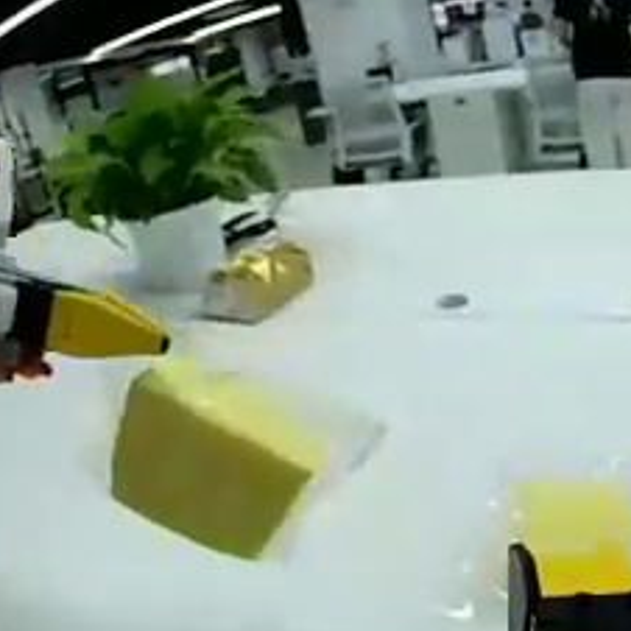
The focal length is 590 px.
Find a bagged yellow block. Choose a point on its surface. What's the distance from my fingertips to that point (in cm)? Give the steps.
Where the fingertips would meet: at (293, 535), depth ≈ 12.8 cm
Bagged yellow block: at (213, 453), depth ≈ 22.6 cm
Forward = object depth - fingertip depth = 22.6 - 12.8 = 9.8 cm
Right of the fingertips ≈ -2.3 cm
Down from the fingertips ≈ 0.7 cm
Total distance = sqrt(forward^2 + right^2 + down^2) = sqrt(9.8^2 + (-2.3)^2 + 0.7^2) = 10.1 cm
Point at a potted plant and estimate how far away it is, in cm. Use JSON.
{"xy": [166, 182], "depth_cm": 85.9}
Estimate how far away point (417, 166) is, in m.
3.400
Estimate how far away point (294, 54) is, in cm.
537.7
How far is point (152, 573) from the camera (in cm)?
38.0
